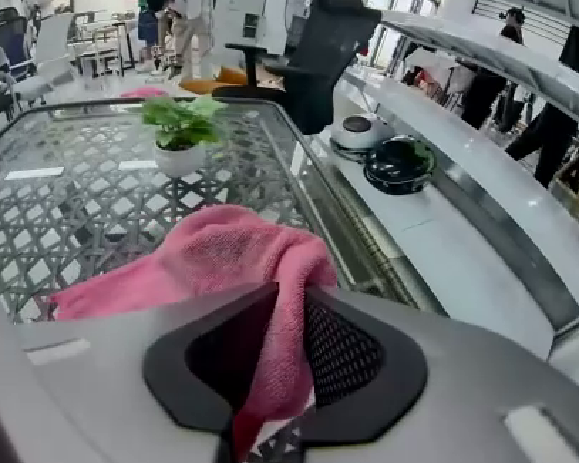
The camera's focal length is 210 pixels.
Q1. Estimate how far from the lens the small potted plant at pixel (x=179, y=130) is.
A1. approximately 192 mm

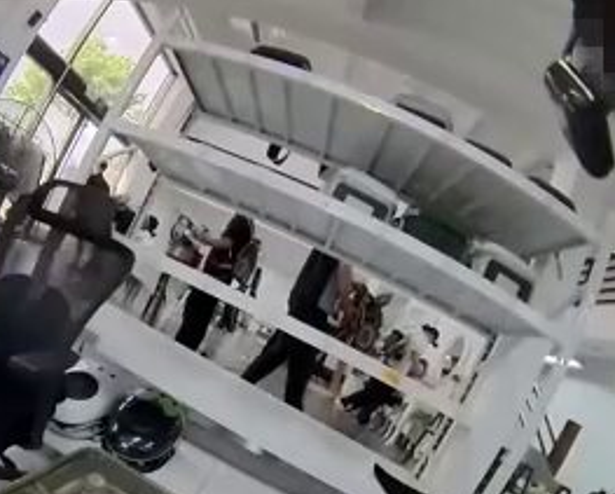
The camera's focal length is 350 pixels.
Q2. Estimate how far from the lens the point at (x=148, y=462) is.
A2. approximately 1121 mm

